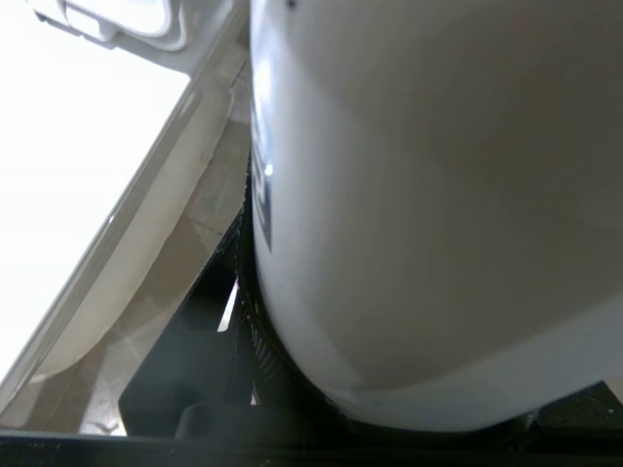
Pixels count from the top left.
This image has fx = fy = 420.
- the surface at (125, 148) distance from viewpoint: 27.0 centimetres
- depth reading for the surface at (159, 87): 26.8 centimetres
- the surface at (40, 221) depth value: 28.5 centimetres
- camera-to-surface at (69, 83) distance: 26.6 centimetres
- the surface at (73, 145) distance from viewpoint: 27.2 centimetres
